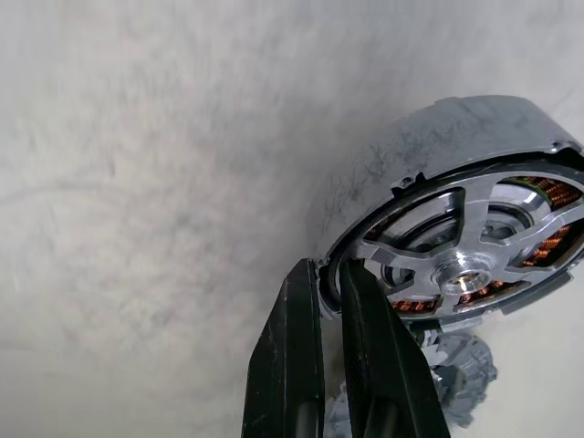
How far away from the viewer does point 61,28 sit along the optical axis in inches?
4.31

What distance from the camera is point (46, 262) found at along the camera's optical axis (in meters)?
0.129

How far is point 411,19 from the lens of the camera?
0.482 ft

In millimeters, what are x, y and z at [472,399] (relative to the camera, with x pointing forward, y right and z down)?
(198, 103, 101)

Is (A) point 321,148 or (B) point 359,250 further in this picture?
(A) point 321,148

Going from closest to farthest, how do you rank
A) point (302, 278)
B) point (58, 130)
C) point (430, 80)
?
point (302, 278)
point (58, 130)
point (430, 80)

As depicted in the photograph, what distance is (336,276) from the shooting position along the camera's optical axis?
0.317ft

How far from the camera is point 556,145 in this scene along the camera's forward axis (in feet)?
0.242

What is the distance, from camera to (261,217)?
14.4 cm

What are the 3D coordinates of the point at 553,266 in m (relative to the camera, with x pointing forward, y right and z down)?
(0.105, 0.079, 0.015)

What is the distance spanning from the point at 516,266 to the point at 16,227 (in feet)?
0.540

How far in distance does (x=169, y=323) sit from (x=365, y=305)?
9.9cm

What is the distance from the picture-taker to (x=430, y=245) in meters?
0.098

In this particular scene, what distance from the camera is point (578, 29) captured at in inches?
6.77

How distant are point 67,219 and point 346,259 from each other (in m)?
0.100

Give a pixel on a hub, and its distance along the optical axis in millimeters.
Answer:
[465,268], 94 millimeters

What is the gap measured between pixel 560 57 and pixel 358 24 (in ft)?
0.358

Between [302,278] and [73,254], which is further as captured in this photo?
[73,254]
